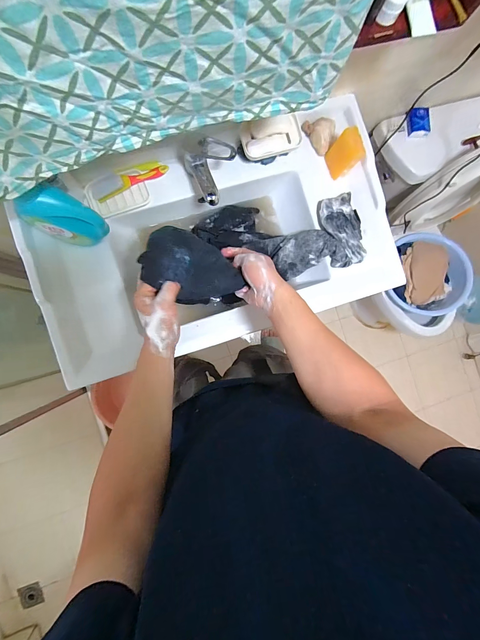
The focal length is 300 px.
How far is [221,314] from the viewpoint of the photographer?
69.2 centimetres

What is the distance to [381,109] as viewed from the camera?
0.825 meters

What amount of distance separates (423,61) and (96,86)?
2.611 feet

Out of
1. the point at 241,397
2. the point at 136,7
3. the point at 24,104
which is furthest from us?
the point at 241,397

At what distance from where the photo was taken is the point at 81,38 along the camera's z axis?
26.8 centimetres

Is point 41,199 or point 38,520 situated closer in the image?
point 41,199

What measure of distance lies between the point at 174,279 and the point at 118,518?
339 mm

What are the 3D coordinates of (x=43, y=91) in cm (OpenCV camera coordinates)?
(-19.5, -22.7, 29.7)

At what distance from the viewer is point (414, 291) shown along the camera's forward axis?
1.179 m

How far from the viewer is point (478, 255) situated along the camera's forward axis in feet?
4.543

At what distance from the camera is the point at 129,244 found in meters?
0.729

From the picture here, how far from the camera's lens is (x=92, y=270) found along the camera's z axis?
67.7 centimetres

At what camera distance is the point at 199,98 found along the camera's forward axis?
35.5 centimetres

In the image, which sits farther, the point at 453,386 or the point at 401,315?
the point at 453,386

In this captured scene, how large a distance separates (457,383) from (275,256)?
1.526m

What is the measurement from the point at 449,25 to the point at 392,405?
0.532 metres

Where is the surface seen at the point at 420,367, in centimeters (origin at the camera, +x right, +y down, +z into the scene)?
(97.8, 26.0, 162.4)

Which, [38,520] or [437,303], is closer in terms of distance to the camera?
[437,303]

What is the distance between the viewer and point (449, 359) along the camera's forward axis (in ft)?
5.451

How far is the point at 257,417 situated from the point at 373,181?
61.7 centimetres

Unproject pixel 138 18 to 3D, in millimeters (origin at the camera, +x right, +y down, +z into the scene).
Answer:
(-88, -261, 259)

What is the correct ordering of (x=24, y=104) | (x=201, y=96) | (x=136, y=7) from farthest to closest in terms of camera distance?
(x=201, y=96)
(x=24, y=104)
(x=136, y=7)

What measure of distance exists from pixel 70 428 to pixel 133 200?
4.899 feet
